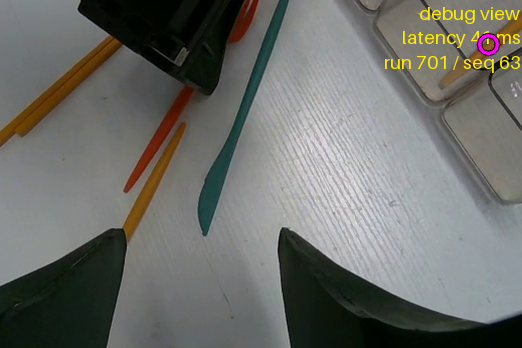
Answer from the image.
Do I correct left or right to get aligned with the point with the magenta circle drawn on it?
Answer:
Right, as far as I can tell.
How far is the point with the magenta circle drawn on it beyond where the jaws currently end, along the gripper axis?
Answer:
Something like 6.3 inches.
